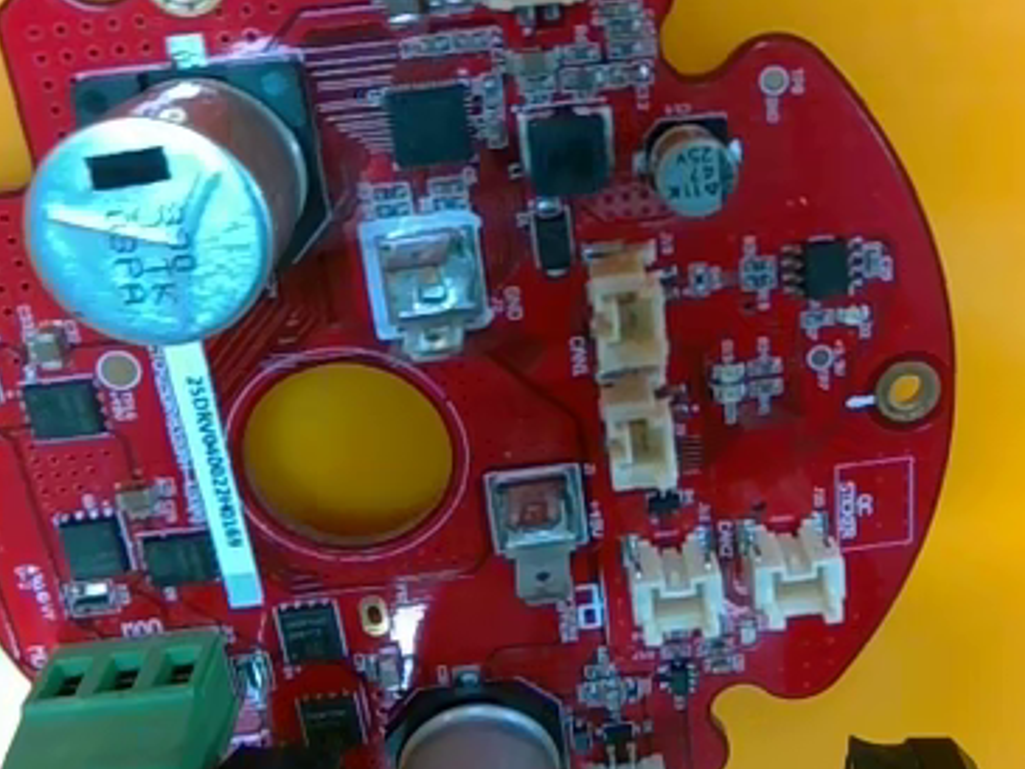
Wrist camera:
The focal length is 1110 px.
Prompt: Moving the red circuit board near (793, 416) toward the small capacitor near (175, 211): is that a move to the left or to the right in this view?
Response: Left.

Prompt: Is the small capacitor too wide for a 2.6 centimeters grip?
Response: No.

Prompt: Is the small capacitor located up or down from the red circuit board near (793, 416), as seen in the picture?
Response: Up.

